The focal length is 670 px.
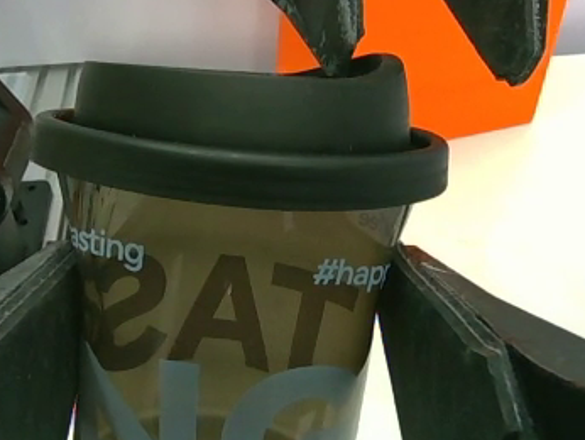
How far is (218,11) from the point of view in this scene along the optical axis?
0.655 m

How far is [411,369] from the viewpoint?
5.29 inches

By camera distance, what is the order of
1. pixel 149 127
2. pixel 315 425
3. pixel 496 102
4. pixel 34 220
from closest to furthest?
pixel 149 127, pixel 315 425, pixel 34 220, pixel 496 102

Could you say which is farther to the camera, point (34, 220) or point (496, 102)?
point (496, 102)

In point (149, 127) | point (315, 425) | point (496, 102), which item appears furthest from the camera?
point (496, 102)

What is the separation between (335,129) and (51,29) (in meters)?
0.610

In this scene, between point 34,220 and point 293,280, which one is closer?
point 293,280

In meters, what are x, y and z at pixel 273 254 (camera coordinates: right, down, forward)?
(-0.003, 0.006, 0.114)

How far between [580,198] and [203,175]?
1.625 ft

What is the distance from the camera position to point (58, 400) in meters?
0.124

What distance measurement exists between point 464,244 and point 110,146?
1.387ft

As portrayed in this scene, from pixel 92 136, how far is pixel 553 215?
0.477 meters

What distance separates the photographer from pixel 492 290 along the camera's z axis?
46.9cm

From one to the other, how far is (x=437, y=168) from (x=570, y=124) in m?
0.540

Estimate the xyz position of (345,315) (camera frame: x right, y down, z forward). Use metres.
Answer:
(0.009, 0.017, 0.124)

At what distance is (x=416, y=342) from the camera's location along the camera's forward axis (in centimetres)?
12.9

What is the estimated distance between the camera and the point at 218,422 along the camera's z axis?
124 millimetres

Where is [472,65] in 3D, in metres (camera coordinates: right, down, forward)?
(0.145, -0.126, 0.540)

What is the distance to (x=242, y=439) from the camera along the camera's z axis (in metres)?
0.126

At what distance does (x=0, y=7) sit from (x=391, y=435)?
1.724 feet

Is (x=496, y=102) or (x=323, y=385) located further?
(x=496, y=102)

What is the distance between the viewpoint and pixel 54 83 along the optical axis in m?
0.645

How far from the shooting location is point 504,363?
90 mm
